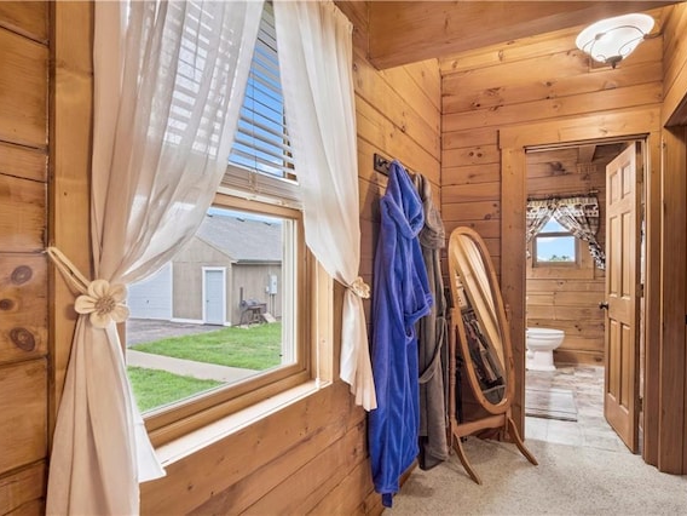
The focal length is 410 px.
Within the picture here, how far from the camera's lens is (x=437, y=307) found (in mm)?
2346

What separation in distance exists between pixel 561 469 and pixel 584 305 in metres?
3.15

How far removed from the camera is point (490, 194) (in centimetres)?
293

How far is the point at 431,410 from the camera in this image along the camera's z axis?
7.36ft

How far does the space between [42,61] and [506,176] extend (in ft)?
8.91

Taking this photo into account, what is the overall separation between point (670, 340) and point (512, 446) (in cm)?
116

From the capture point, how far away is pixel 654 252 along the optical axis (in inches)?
97.4

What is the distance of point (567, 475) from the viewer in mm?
2387

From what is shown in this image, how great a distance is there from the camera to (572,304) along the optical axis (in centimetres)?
510

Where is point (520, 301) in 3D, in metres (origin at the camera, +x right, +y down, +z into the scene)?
(1.22, 0.30, 2.84)

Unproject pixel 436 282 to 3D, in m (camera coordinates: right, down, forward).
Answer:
(0.52, 0.14, 2.30)

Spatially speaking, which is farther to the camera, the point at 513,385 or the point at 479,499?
the point at 513,385

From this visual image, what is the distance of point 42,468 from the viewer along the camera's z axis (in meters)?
0.72

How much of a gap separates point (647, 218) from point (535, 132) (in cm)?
88

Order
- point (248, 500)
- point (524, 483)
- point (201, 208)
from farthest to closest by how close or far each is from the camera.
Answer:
point (524, 483) > point (248, 500) > point (201, 208)

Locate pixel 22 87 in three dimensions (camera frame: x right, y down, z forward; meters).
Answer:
(-0.55, -0.29, 0.71)

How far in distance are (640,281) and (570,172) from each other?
2732mm

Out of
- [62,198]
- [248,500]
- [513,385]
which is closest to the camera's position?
[62,198]

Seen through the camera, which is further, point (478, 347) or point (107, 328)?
point (478, 347)

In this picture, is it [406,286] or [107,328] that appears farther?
[406,286]

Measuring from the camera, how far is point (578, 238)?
5.07 meters

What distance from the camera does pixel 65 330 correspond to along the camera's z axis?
0.75 meters

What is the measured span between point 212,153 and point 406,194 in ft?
3.89
